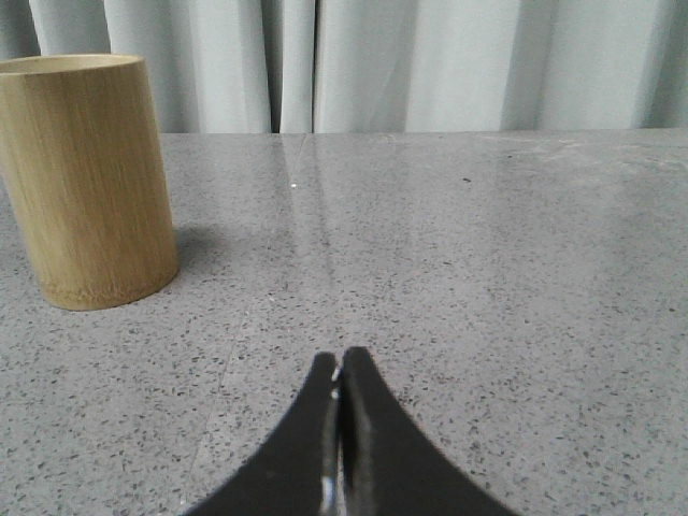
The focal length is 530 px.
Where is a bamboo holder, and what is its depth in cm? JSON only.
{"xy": [85, 177], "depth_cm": 26.7}
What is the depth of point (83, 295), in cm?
29.2
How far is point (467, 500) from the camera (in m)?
0.062
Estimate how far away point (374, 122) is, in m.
0.686
